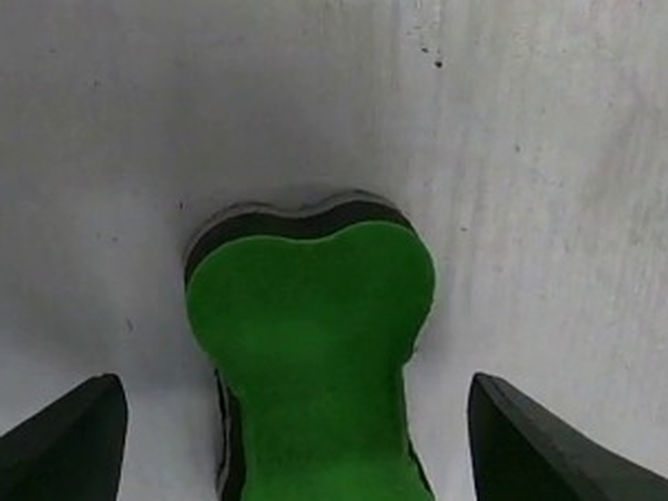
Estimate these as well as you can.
(1) Need depth of the eraser located at (317, 414) from the camera.
Solution: 0.142 m.
(2) For this image, determine the depth of the point at (282, 499).
Solution: 0.148 m.
(3) what depth is the point at (427, 97) at
Solution: 0.143 m.
(4) Check: the point at (493, 104) nearer than 0.3 m to camera? (yes/no)
Solution: Yes.
(5) What's the range from the camera to the point at (185, 286)?
Solution: 0.136 m.
